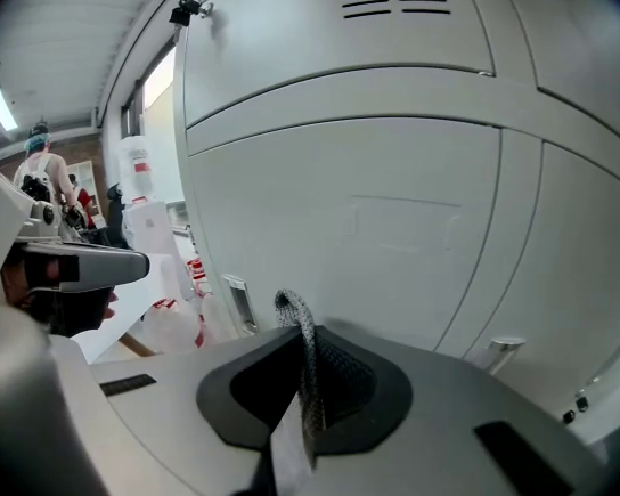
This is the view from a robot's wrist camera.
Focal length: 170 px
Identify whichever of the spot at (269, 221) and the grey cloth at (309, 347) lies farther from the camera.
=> It's the spot at (269, 221).
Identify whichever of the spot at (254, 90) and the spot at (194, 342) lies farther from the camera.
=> It's the spot at (194, 342).
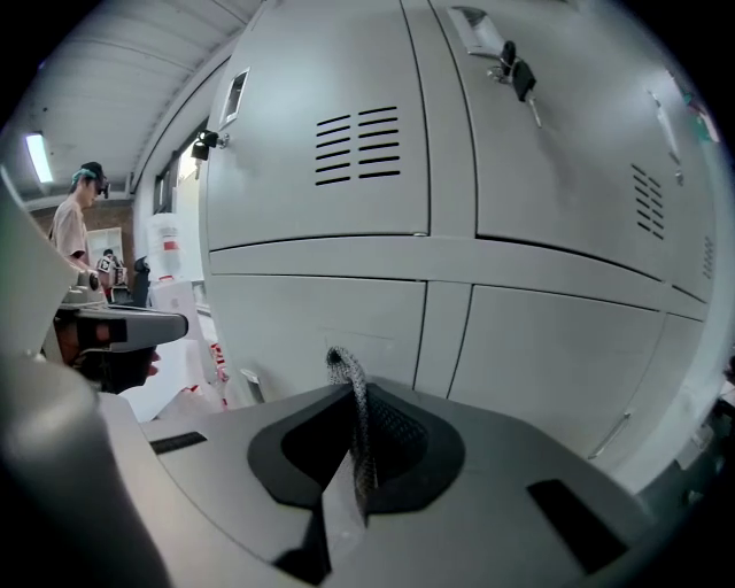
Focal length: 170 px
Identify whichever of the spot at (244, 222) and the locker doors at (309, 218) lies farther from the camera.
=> It's the spot at (244, 222).
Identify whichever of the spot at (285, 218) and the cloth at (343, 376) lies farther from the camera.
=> It's the spot at (285, 218).
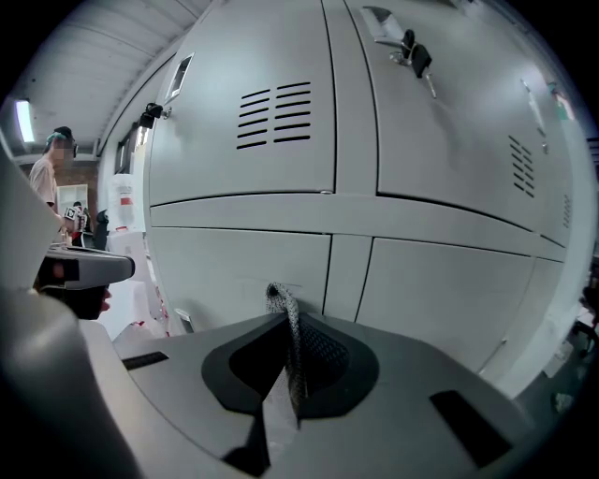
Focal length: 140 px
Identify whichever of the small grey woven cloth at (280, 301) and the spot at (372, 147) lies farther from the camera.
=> It's the small grey woven cloth at (280, 301).
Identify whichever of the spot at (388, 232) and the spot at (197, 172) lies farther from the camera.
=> It's the spot at (197, 172).
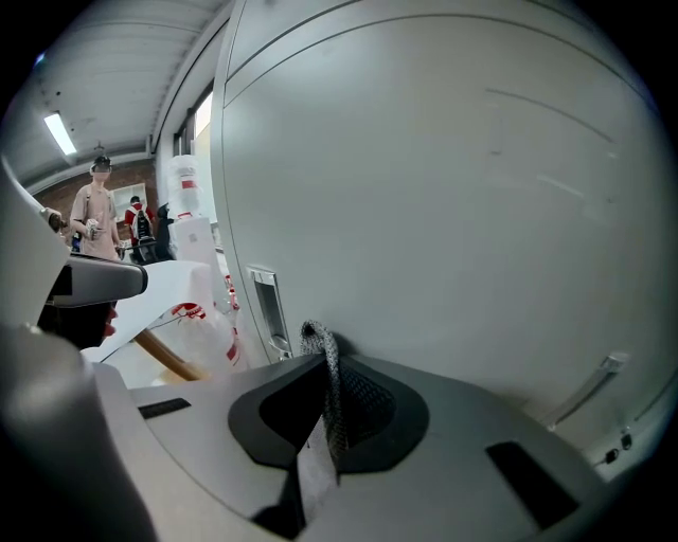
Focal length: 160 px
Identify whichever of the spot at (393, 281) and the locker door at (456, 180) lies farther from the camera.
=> It's the spot at (393, 281).
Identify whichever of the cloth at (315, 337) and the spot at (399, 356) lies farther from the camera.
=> It's the cloth at (315, 337).
